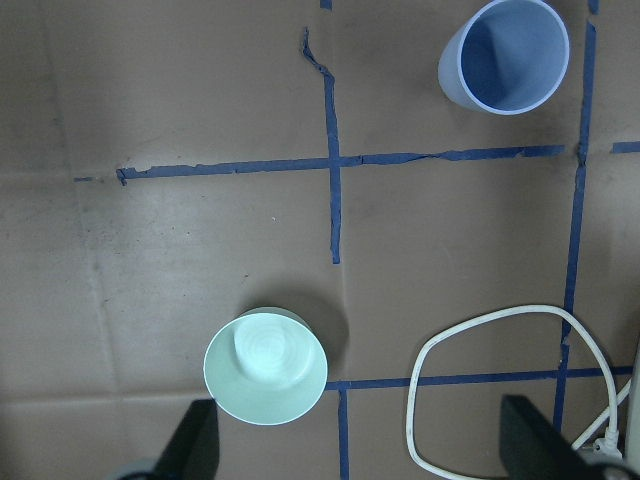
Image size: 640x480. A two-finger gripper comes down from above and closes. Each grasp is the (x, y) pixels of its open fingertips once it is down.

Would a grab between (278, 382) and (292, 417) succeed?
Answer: Yes

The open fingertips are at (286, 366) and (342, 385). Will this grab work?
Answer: Yes

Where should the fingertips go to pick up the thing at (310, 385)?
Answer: [[301, 364], [335, 371]]

